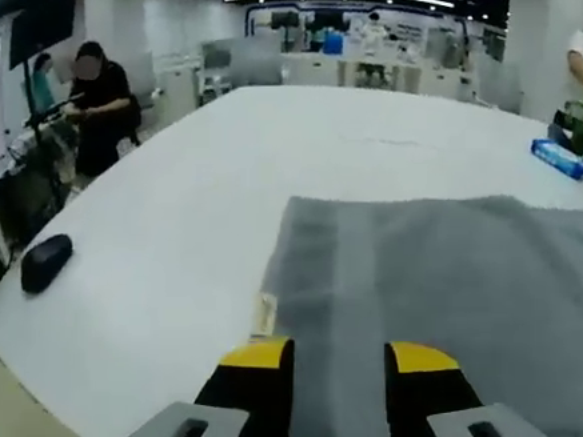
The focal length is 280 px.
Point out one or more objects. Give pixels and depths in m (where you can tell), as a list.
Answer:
- white table (163, 221): 0.356 m
- person (98, 101)
- grey towel (483, 303): 0.214 m
- small label (264, 313): 0.234 m

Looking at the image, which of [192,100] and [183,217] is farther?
[192,100]

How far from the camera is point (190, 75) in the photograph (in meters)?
2.662

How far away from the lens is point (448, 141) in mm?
552

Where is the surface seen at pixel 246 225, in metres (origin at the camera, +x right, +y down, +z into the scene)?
(-0.055, 0.009, 0.340)

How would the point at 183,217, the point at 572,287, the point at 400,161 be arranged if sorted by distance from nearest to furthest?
the point at 572,287 < the point at 183,217 < the point at 400,161

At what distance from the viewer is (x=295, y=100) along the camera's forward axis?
844mm

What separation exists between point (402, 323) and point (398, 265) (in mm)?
69

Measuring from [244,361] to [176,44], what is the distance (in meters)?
5.656

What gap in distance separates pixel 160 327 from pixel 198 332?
0.129 feet

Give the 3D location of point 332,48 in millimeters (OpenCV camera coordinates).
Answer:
(442, -2126, 3057)

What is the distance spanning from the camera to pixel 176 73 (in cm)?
269.3

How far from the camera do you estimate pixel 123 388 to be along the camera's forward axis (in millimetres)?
177

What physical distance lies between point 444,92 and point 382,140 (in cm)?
248.0

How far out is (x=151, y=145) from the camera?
23.18 inches

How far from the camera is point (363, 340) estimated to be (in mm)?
207

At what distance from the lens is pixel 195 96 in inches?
108.40

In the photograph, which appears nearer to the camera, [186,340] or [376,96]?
[186,340]
